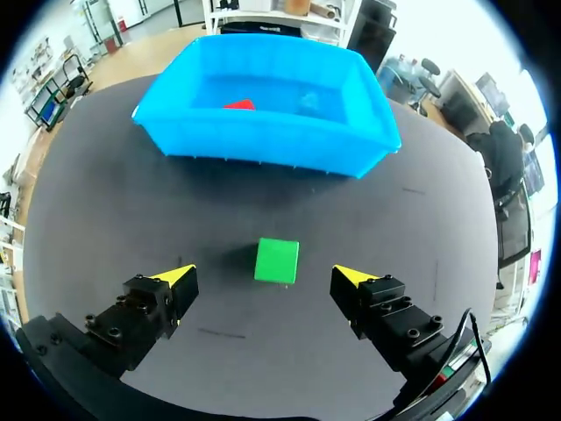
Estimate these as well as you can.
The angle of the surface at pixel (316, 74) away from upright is 4°.
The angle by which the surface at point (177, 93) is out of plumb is 2°.
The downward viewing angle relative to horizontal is 73°.
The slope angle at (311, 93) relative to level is 1°.
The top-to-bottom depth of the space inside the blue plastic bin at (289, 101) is 0.07 meters.
